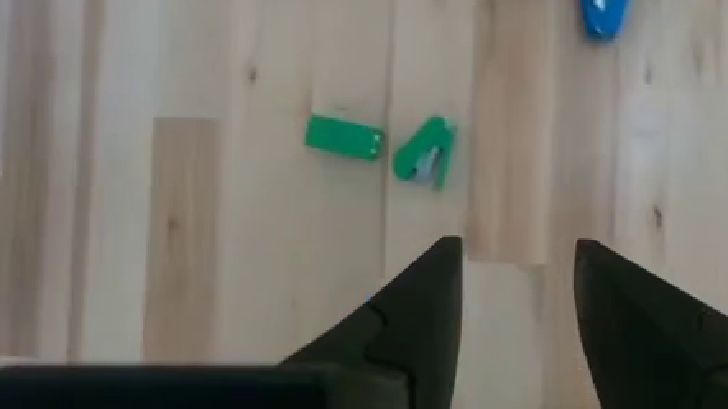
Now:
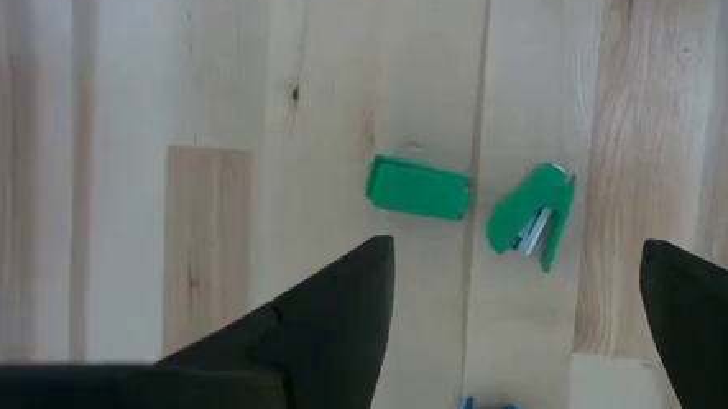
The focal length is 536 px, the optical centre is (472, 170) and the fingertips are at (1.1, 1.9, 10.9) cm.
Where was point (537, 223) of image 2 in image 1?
[428, 157]
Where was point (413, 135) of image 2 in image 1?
[339, 101]
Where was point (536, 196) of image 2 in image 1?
[428, 138]
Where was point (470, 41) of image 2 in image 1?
[381, 32]
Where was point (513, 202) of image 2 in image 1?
[412, 144]
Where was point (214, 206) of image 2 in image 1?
[190, 162]
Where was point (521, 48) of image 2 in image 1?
[417, 36]
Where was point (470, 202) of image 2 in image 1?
[382, 146]
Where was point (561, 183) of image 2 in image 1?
[445, 128]
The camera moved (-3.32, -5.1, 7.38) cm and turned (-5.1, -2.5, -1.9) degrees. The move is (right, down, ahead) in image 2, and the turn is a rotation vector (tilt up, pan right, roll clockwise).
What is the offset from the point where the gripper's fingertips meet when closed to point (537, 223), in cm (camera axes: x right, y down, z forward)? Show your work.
Match in image 1: (428, 157)
Lens distortion: small
Corrected for the turn = (428, 157) rotated by (5.1, 2.5, 1.9) degrees = (453, 108)
Shift in y = 108 - 223 = -115 px
Pixels from centre = 108 - 170 = -62 px
Depth = (focal length · move down - pixels from centre · move ahead) / shift = (536 · (-5.1) - (-62) · 7.38) / (-115) = (-2733.6 - (-457.56)) / (-115) = -2276.04 / (-115) = 19.8 cm
Right of the camera = (x - centre x) · depth / focal length = (537 - 472) · 19.8 / 536 = 2.4 cm
Down from the camera = (y - centre y) · depth / focal length = (223 - 170) · 19.8 / 536 = 2.0 cm
Offset = (right, down, depth) - fingertips = (2.4, 2.0, 19.8) - (1.1, 1.9, 10.9) = (1.3, 0.1, 8.9) cm
Is that point where the fingertips would close? no
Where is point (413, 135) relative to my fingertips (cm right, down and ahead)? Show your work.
Match in image 1: (339, 101)
Lens distortion: small
Corrected for the turn = (339, 101) rotated by (5.1, 2.5, 1.9) degrees = (365, 49)
Shift in y = 49 - 135 = -86 px
Pixels from centre = 49 - 170 = -121 px
Depth = (focal length · move down - pixels from centre · move ahead) / shift = (536 · (-5.1) - (-121) · 7.38) / (-86) = (-2733.6 - (-892.98)) / (-86) = -1840.62 / (-86) = 21.4 cm
Right of the camera = (x - centre x) · depth / focal length = (413 - 472) · 21.4 / 536 = -2.4 cm
Down from the camera = (y - centre y) · depth / focal length = (135 - 170) · 21.4 / 536 = -1.4 cm
Offset = (right, down, depth) - fingertips = (-2.4, -1.4, 21.4) - (1.1, 1.9, 10.9) = (-3.5, -3.3, 10.5) cm
Is that point where the fingertips would close? no
